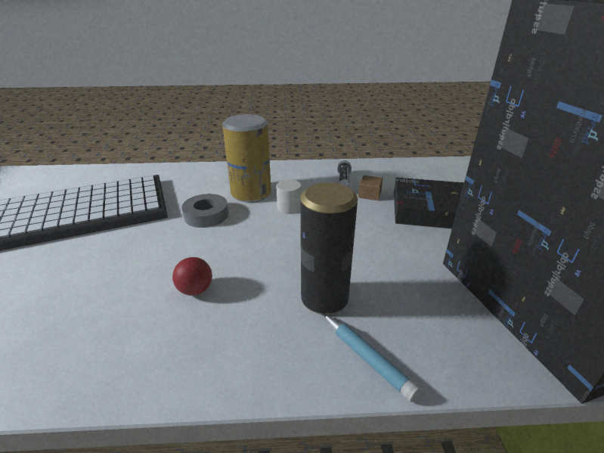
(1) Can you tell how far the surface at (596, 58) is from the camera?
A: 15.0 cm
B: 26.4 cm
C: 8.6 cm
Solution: B
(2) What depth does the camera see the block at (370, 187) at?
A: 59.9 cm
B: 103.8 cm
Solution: A
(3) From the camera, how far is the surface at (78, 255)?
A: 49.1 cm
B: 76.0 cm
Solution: A
